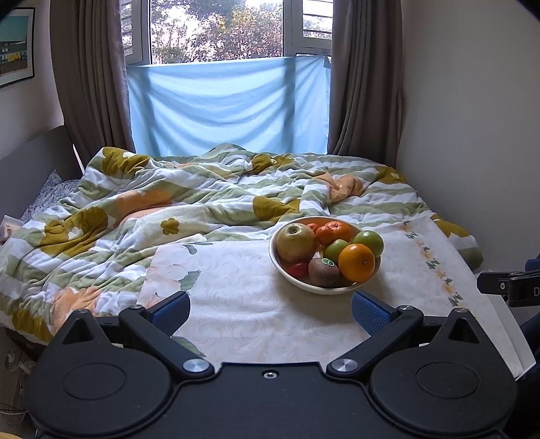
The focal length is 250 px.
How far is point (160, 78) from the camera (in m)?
1.233
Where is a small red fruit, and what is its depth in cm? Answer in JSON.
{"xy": [297, 269], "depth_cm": 40.3}
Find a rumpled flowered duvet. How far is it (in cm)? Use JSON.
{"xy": [168, 202], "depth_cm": 93.6}
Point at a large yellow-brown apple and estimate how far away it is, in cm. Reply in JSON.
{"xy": [295, 242], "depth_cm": 41.2}
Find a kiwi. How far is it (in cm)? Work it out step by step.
Position in the image: (323, 272)
Edge pixels: (308, 269), (341, 276)
Apparent size = sqrt((341 - 308)^2 + (276 - 269)^2) = 34 px
Actual size ≈ 5.1 cm
Distance from the camera = focal length * actual size / apparent size = 250 * 5.1 / 34 = 37.5 cm
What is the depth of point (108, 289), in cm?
61.5
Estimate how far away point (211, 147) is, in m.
1.548
